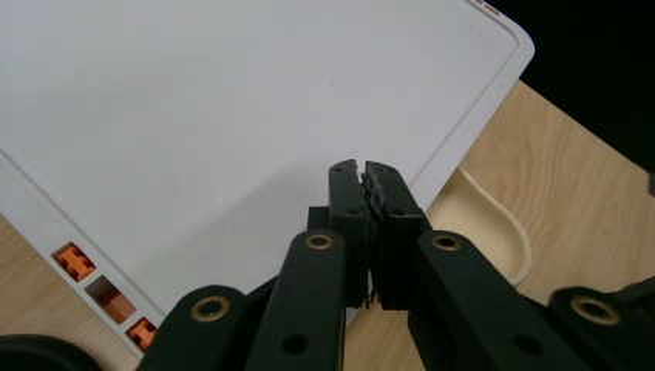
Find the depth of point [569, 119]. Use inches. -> 18.8
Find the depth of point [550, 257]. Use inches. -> 13.4
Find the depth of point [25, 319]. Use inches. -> 8.3
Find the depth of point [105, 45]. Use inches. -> 4.8
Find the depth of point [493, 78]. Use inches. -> 6.7
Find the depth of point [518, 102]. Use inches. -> 18.2
